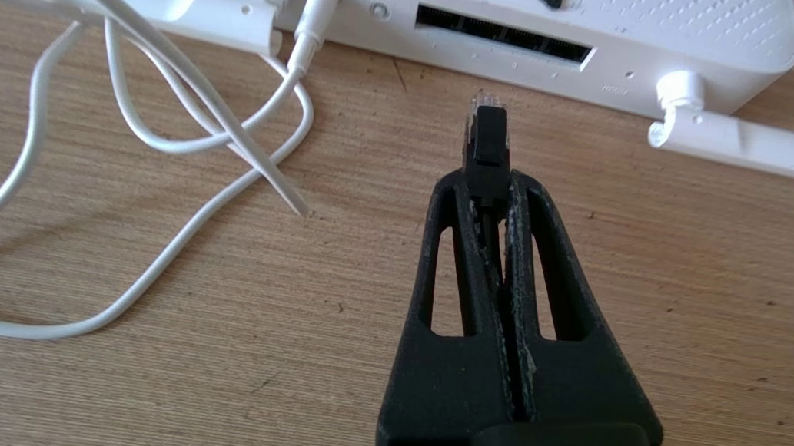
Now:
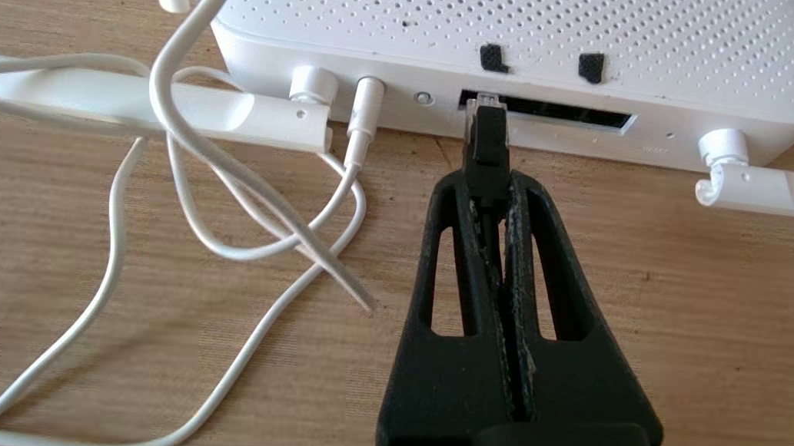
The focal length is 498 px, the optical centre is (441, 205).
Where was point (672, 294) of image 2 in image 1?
[614, 234]
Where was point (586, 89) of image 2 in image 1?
[545, 14]
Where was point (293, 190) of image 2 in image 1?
[238, 96]
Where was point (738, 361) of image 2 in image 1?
[670, 303]
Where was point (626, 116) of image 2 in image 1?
[586, 49]
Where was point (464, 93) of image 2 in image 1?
[421, 8]
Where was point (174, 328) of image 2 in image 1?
[102, 219]
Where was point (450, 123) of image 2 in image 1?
[408, 43]
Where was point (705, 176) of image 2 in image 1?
[660, 120]
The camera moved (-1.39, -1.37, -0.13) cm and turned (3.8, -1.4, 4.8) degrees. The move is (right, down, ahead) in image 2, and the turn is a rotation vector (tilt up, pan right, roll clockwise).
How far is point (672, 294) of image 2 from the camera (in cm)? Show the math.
Match in image 1: (614, 234)
Lens distortion: small
Without the rotation = (614, 234) rotated by (-3.8, 1.4, -4.8) degrees = (632, 252)
Disparity in y = 252 − 294 = -42 px
Pixels from centre = 252 − 205 = 47 px
Depth = (focal length × move down − pixels from centre × move ahead) / disparity = (498 × (-1.37) − 47 × (-0.13)) / (-42) = (-682.26 − (-6.11)) / (-42) = -676.15 / (-42) = 16.1 cm
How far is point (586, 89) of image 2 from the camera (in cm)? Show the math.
Match in image 1: (545, 14)
Lens distortion: small
Without the rotation = (545, 14) rotated by (-3.8, 1.4, -4.8) degrees = (540, 42)
Disparity in y = 42 − 89 = -47 px
Pixels from centre = 42 − 205 = -163 px
Depth = (focal length × move down − pixels from centre × move ahead) / disparity = (498 × (-1.37) − (-163) × (-0.13)) / (-47) = (-682.26 − 21.19) / (-47) = -703.45 / (-47) = 15.0 cm
